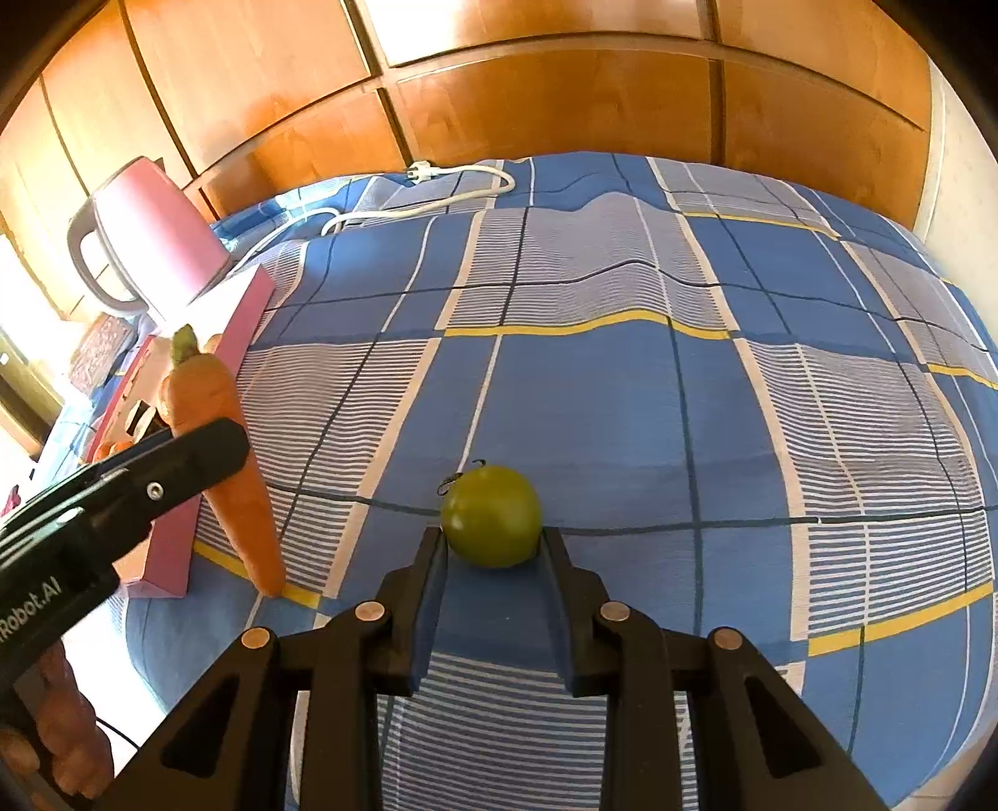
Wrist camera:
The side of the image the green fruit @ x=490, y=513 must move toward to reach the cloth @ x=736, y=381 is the right.
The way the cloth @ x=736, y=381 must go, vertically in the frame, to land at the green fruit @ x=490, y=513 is down.
